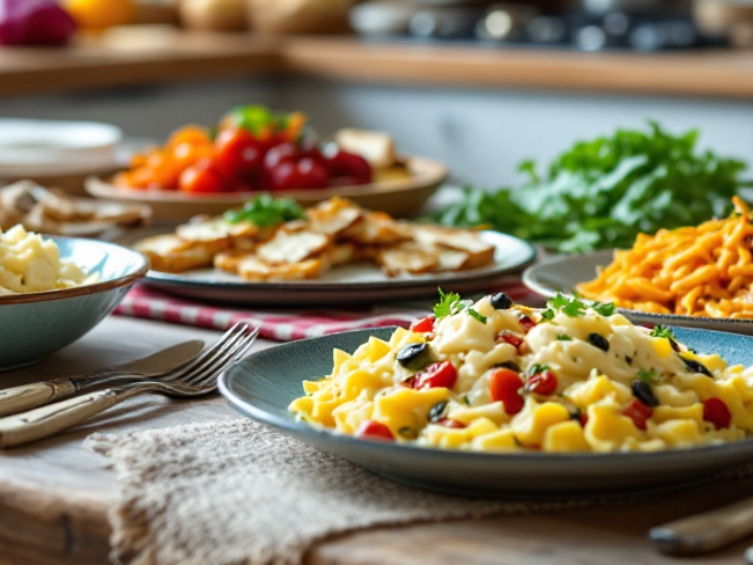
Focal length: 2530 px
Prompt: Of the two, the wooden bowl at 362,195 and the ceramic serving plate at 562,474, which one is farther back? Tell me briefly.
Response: The wooden bowl is the farther one.

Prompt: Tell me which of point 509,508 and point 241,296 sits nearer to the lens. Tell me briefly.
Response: Point 509,508 is closer to the camera.

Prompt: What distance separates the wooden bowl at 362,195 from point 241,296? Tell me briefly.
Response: 0.27 m or so.

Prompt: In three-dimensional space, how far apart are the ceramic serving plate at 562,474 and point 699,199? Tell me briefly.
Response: Straight line: 0.63 m.

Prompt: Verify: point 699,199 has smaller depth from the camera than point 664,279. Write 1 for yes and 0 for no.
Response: 0

